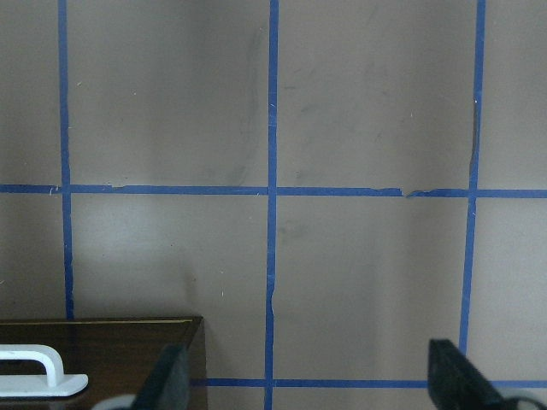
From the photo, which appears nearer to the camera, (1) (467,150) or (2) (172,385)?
(2) (172,385)

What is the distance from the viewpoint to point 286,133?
0.46 meters

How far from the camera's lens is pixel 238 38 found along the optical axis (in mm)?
453

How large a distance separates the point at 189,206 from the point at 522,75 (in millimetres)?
417

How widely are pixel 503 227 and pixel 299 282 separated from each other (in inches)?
9.98

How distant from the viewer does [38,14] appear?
450 mm

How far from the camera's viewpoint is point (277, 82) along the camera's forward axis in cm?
45.8

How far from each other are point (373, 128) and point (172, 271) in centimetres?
29.2

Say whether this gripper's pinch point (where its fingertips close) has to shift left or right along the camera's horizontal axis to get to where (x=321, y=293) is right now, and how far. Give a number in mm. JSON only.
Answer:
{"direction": "right", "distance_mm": 45}

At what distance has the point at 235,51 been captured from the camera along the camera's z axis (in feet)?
1.49

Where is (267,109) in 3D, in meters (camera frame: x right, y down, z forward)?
(-0.009, -0.113, 0.461)

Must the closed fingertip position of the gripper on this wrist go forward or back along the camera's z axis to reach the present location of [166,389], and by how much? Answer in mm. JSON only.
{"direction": "back", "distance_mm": 42}

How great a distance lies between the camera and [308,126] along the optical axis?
463mm

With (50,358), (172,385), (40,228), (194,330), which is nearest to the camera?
(172,385)

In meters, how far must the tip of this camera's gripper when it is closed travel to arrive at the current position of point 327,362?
0.36

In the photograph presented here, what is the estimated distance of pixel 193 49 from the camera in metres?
0.45

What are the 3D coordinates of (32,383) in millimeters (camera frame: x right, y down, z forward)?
(-210, 153, 341)

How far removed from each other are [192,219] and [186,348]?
0.15 metres

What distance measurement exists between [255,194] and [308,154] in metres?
0.08

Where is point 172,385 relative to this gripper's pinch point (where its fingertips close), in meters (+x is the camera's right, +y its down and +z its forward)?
(-0.045, -0.001, -0.035)

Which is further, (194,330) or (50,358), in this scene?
(194,330)

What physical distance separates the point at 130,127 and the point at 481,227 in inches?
17.01

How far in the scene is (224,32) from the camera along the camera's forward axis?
1.485 ft

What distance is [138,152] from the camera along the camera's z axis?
1.523ft

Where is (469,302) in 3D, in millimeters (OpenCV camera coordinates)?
(238, 117, 482)

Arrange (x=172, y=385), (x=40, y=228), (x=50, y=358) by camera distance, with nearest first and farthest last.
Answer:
(x=172, y=385), (x=50, y=358), (x=40, y=228)

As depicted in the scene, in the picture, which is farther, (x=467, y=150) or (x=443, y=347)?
(x=467, y=150)
